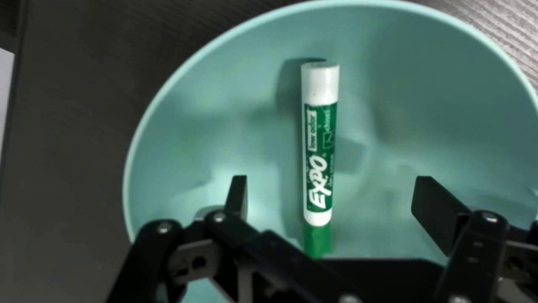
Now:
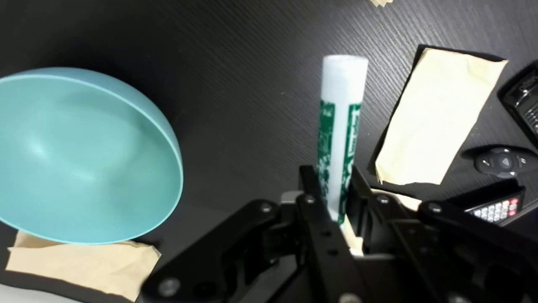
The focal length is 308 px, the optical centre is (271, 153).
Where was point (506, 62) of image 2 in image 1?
out of view
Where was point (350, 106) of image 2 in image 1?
moved
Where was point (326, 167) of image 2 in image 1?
moved
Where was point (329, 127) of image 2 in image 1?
moved
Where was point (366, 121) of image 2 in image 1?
out of view
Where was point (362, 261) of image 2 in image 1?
on the gripper
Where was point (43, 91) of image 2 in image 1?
[251, 92]
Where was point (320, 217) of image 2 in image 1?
on the gripper
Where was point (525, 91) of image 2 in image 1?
out of view
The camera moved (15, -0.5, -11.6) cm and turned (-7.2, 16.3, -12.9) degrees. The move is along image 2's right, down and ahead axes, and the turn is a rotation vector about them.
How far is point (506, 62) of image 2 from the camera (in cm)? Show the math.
Same point in image 1: out of view, so can't triangulate
Depth by eye ≈ 32.1 cm
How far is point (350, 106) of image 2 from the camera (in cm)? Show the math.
Same point in image 1: it moved, so can't triangulate
Depth by eye ≈ 12.3 cm
